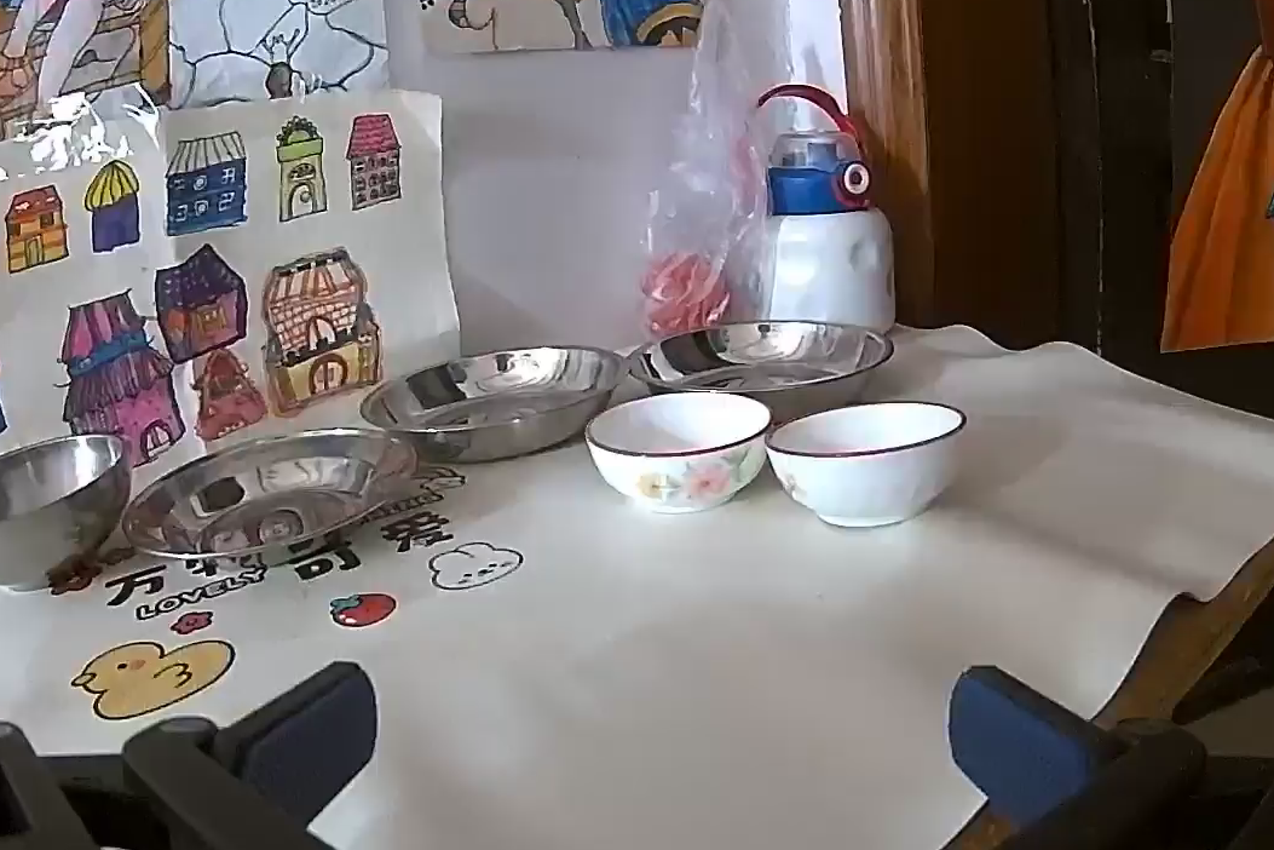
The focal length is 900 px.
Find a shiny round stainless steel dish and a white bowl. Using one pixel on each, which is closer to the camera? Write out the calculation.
Shiny round stainless steel dish: at (259, 495), depth ≈ 45.8 cm
White bowl: at (857, 463), depth ≈ 35.2 cm
Comparison: 35.2 < 45.8
Closer to the camera: white bowl
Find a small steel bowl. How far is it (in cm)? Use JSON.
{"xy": [23, 518], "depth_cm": 34.5}
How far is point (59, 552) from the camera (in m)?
0.365
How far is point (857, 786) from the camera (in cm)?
23.2
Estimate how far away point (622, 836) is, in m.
0.223
